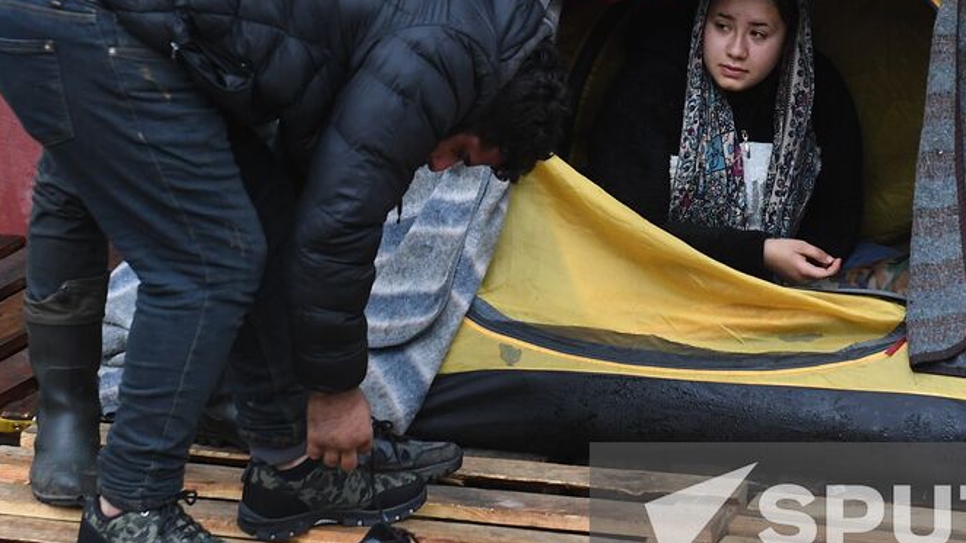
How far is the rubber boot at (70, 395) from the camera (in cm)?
403.9
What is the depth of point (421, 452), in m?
4.199
